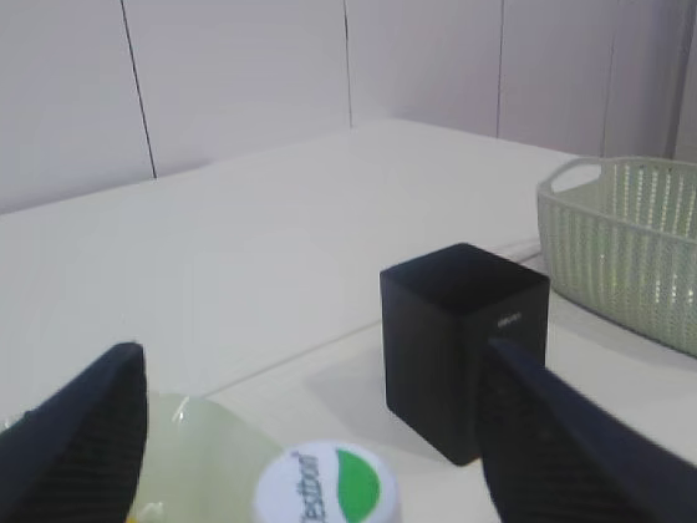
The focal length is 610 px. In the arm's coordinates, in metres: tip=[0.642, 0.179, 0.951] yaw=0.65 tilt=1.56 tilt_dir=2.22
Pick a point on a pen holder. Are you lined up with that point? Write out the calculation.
Pen holder: at (457, 296)
Going straight down, the gripper lands at: (316, 490)
Offset right in the image ≈ 0.082 m
Offset up in the image ≈ 0.214 m
Image right, in the arm's axes = (cos(yaw), sin(yaw)) = (cos(0.65), sin(0.65)) = (0.796, 0.605)
Image up, in the arm's axes = (-sin(yaw), cos(yaw)) = (-0.605, 0.796)
Move = offset right × image right + offset up × image up = 0.082 × (0.796, 0.605) + 0.214 × (-0.605, 0.796) = (-0.064, 0.220) m
New position = tip + move = (0.642, 0.179) + (-0.064, 0.220) = (0.578, 0.399) m
Distance to move = √((-0.064)² + 0.220²) = 0.229 m
Lined up (within 0.02 m)? 0.229 ≥ 0.02, so no
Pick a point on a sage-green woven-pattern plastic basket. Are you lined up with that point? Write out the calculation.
Sage-green woven-pattern plastic basket: at (617, 234)
Going straight down, the gripper lands at: (316, 490)
Offset right in the image ≈ 0.222 m
Offset up in the image ≈ 0.316 m
Image right, in the arm's axes = (cos(yaw), sin(yaw)) = (cos(0.65), sin(0.65)) = (0.796, 0.605)
Image up, in the arm's axes = (-sin(yaw), cos(yaw)) = (-0.605, 0.796)
Move = offset right × image right + offset up × image up = 0.222 × (0.796, 0.605) + 0.316 × (-0.605, 0.796) = (-0.014, 0.386) m
New position = tip + move = (0.642, 0.179) + (-0.014, 0.386) = (0.628, 0.565) m
Distance to move = √((-0.014)² + 0.386²) = 0.386 m
Lined up (within 0.02 m)? 0.386 ≥ 0.02, so no
